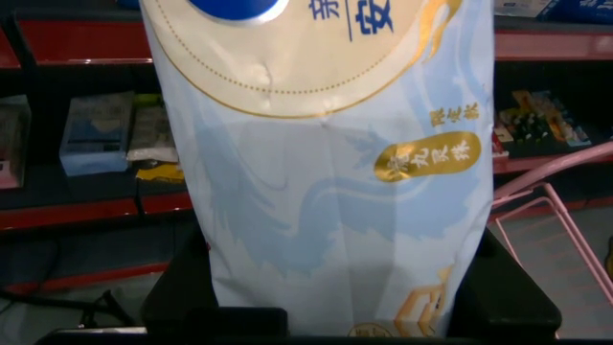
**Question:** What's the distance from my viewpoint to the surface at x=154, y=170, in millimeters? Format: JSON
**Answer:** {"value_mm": 691}

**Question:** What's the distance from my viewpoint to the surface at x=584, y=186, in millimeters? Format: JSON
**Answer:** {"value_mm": 1307}

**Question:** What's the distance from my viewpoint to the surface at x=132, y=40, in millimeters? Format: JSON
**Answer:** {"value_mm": 320}

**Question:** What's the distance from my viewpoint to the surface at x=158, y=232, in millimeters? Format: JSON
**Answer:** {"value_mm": 1034}

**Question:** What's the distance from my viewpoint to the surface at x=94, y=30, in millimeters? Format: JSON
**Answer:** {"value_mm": 310}

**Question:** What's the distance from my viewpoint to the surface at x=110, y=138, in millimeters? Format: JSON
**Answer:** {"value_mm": 666}

